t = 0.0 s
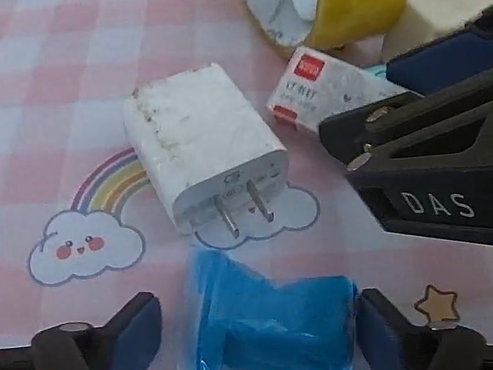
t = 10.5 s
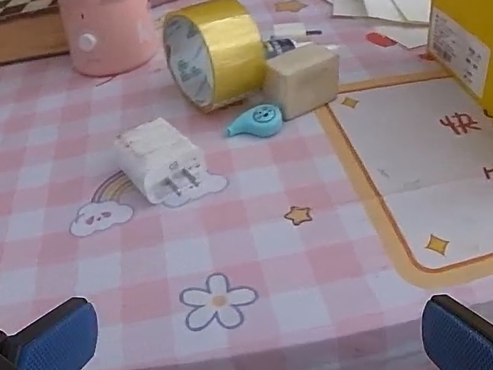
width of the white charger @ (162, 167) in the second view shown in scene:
46 mm
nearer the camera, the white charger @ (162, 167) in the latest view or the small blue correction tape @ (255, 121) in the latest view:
the white charger
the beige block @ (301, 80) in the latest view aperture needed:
62 mm
